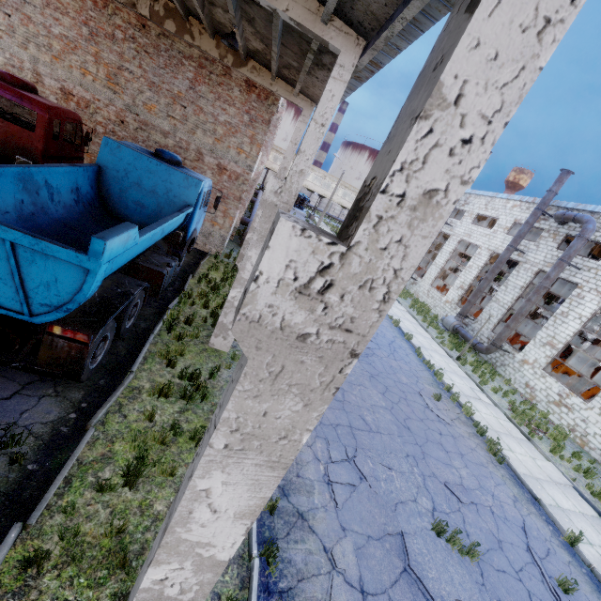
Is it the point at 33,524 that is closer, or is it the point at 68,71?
the point at 33,524

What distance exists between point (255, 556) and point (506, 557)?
6018 mm

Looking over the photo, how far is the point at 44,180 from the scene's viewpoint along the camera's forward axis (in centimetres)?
652

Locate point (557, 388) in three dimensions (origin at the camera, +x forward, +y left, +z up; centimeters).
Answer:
(1656, -1416, -484)

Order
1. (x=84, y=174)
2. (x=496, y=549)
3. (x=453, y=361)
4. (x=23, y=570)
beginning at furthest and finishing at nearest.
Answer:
(x=453, y=361) > (x=84, y=174) > (x=496, y=549) > (x=23, y=570)

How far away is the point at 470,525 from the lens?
703cm

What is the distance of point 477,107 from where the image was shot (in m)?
1.30

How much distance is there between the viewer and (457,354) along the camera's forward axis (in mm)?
19312

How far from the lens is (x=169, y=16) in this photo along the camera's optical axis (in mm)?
10805

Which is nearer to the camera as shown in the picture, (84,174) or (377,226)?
(377,226)

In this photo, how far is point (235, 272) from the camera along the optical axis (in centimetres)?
1329

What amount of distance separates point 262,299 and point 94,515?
15.4 ft

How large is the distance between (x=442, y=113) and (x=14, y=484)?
617 centimetres

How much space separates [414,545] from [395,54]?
971 centimetres

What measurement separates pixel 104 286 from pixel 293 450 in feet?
19.7

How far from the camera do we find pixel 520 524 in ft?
25.7

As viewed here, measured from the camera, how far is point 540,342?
18.2m

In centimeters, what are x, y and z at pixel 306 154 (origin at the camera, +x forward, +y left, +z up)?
(675, -14, 328)

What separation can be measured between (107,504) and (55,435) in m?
1.46

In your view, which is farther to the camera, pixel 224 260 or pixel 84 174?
pixel 224 260

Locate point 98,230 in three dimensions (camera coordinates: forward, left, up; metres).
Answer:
(7.65, 5.15, 1.78)

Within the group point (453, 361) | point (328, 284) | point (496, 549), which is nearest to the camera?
point (328, 284)

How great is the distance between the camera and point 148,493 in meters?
4.64
